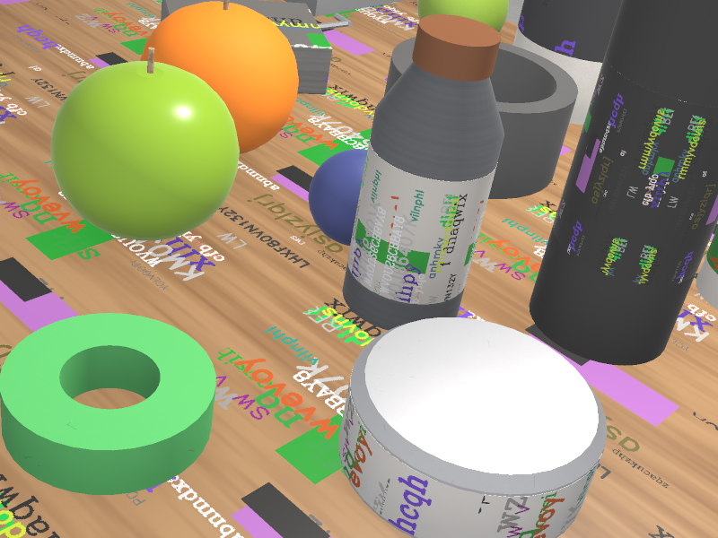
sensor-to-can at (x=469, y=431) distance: 31.3 centimeters
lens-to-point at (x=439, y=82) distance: 36.2 centimeters
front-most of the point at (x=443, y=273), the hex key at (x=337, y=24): the point at (x=443, y=273)
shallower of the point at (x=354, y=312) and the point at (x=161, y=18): the point at (x=354, y=312)
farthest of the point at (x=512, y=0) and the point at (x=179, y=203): the point at (x=512, y=0)
